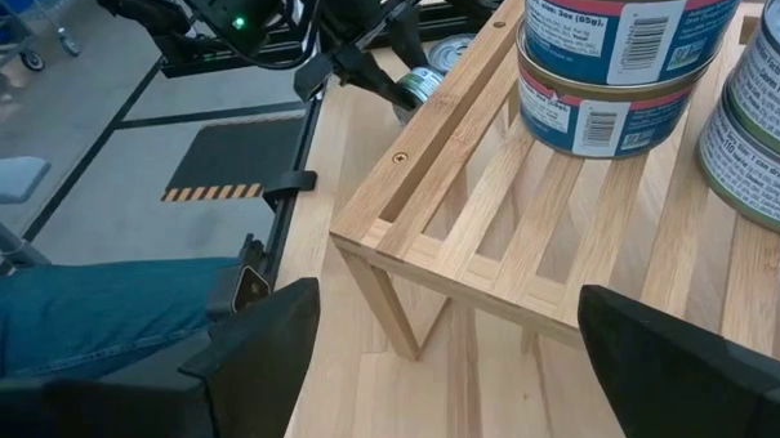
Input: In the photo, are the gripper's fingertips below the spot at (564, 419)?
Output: no
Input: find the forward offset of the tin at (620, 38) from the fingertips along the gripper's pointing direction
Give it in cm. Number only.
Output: 6.7
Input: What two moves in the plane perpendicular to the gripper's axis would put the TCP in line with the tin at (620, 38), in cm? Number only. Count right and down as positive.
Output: [+6.3, -6.6]
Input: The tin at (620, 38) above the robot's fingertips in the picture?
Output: yes
